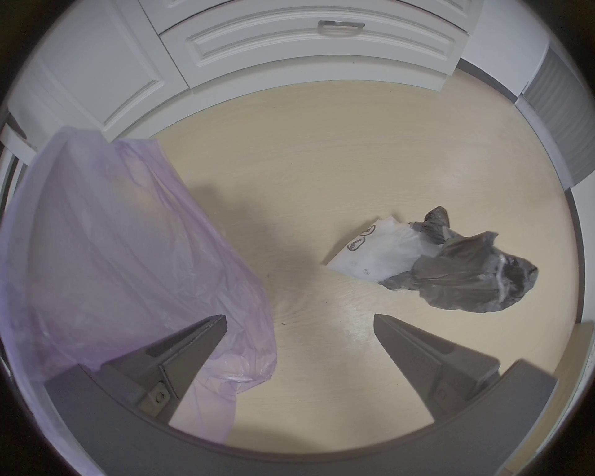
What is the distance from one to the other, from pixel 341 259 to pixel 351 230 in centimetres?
6.1

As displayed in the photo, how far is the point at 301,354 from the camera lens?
0.199m

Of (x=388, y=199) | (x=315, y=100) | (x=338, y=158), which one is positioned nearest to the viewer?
(x=388, y=199)

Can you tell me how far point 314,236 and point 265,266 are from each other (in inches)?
3.35

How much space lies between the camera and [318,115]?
0.987 feet

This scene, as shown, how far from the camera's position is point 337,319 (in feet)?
0.678

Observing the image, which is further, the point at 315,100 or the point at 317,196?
the point at 315,100

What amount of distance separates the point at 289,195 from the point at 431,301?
0.235 m

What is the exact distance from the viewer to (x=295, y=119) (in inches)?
11.91

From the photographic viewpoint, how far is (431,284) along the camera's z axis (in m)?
0.103

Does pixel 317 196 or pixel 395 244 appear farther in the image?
pixel 317 196

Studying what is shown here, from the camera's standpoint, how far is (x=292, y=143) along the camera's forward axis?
285 millimetres

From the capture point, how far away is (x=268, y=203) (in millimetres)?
259

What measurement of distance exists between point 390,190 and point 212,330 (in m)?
0.296

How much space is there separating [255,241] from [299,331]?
0.148m

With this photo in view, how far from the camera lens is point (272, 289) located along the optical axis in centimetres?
22.6

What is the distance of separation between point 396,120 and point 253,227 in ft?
1.299

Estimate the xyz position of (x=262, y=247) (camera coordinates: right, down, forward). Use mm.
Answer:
(-54, 14, 242)

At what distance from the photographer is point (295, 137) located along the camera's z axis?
0.288m

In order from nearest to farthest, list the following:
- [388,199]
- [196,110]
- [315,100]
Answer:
[388,199], [315,100], [196,110]

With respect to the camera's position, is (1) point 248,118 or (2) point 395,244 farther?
(1) point 248,118

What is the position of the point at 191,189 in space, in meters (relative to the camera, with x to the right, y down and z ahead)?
(-0.218, -0.100, 0.287)

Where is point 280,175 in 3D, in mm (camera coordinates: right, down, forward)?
(-30, -109, 269)
